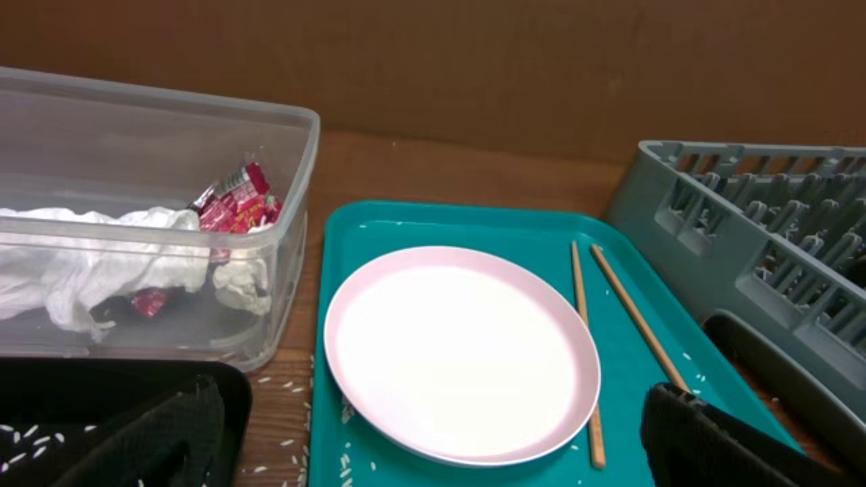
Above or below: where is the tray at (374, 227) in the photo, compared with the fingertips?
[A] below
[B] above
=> [B] above
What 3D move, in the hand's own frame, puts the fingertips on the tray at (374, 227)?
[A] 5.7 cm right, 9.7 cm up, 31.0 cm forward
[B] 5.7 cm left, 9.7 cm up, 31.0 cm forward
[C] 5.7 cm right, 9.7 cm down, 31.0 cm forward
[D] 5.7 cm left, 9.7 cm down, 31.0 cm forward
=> [D] 5.7 cm left, 9.7 cm down, 31.0 cm forward
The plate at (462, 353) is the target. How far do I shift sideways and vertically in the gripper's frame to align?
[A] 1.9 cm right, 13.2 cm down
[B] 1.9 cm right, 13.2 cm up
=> [A] 1.9 cm right, 13.2 cm down
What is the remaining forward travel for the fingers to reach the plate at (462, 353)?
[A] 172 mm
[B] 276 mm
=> [A] 172 mm
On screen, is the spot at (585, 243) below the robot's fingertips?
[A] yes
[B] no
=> [B] no
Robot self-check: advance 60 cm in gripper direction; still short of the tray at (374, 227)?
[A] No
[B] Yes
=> [A] No
